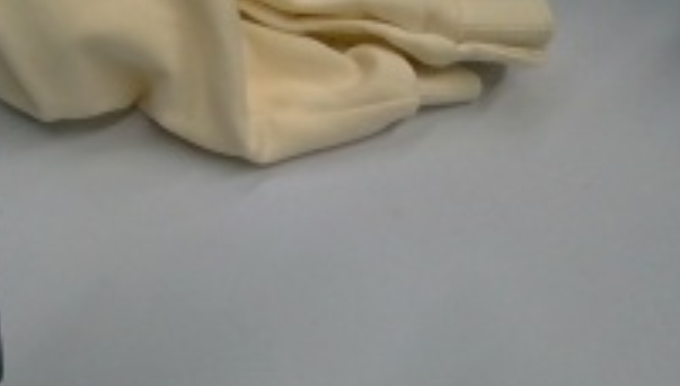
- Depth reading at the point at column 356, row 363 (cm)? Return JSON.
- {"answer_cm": 19.6}
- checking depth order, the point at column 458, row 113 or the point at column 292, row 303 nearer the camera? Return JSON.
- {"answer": "point at column 292, row 303"}
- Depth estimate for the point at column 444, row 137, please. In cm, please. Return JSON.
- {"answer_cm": 26.8}
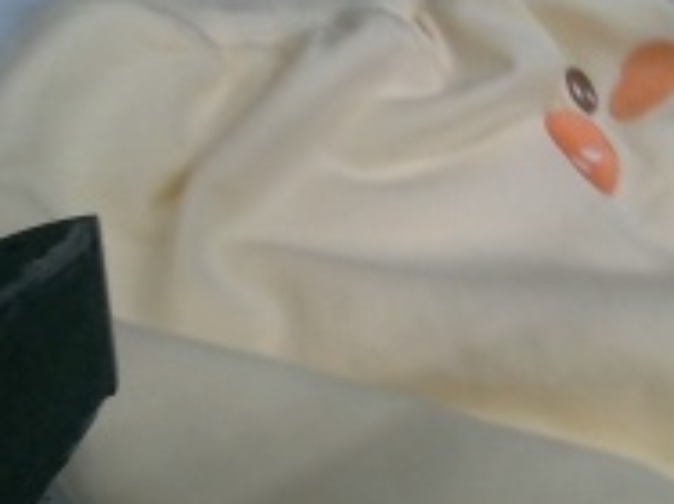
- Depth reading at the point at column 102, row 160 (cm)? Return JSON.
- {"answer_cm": 16.5}
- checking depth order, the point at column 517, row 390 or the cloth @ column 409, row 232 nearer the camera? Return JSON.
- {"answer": "point at column 517, row 390"}
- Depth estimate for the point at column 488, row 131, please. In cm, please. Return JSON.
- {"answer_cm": 21.9}
